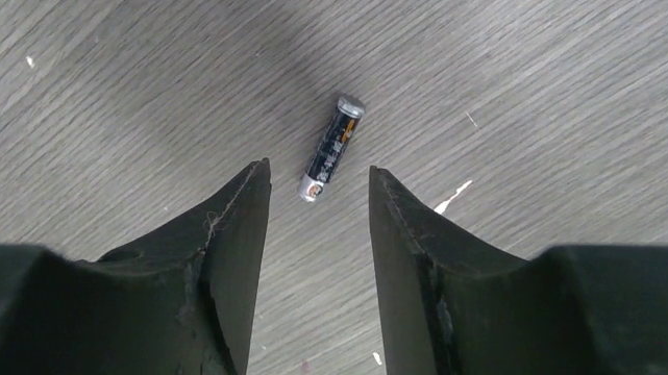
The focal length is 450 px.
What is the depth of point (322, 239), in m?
0.19
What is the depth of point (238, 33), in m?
0.16
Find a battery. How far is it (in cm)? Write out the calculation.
Location: (350, 108)
Opposite edges: (307, 200), (354, 99)
Apparent size = √((354 − 307)² + (200 − 99)²) = 111 px
Physical size ≈ 4.2 cm
Depth = focal length × physical size / apparent size = 450 × 4.2 / 111 = 17.0 cm
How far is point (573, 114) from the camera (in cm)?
16.8
